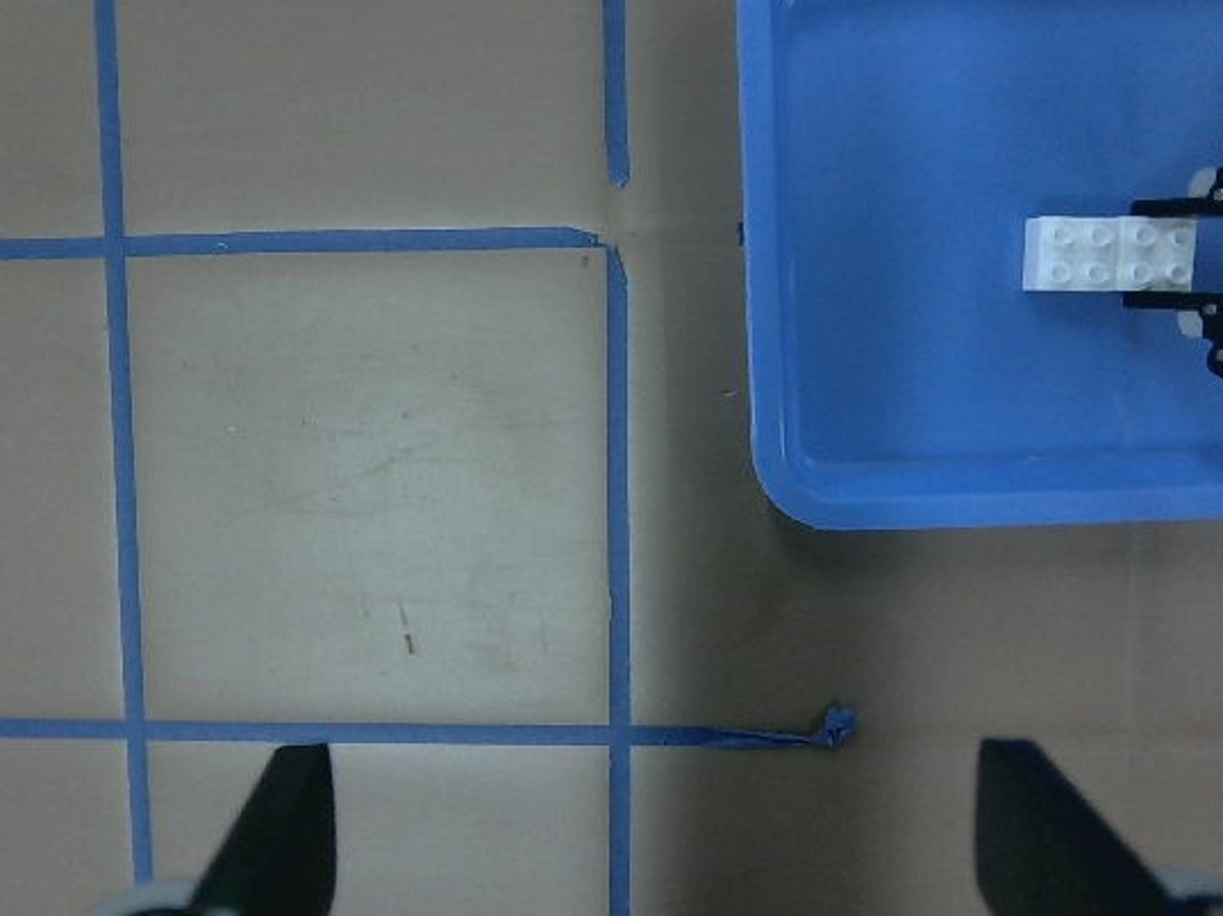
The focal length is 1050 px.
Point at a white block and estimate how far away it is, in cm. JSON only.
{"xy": [1069, 251], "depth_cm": 45.8}
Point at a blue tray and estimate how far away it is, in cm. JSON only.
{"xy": [964, 69], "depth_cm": 47.1}
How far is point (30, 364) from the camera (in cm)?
51.2
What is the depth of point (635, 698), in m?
0.51
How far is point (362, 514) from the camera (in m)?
0.51
